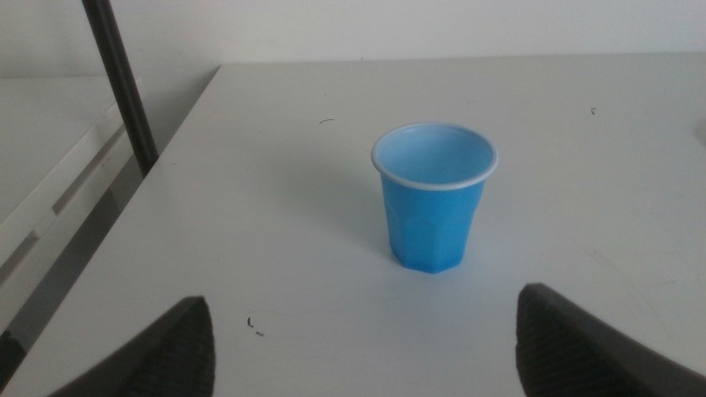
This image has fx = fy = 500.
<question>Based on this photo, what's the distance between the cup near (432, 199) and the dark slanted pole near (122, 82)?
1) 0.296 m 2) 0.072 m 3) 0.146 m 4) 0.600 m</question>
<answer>1</answer>
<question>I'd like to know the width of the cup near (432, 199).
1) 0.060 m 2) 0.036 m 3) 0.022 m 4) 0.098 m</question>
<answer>1</answer>
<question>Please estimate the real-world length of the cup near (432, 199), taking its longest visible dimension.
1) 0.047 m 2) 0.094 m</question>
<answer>2</answer>
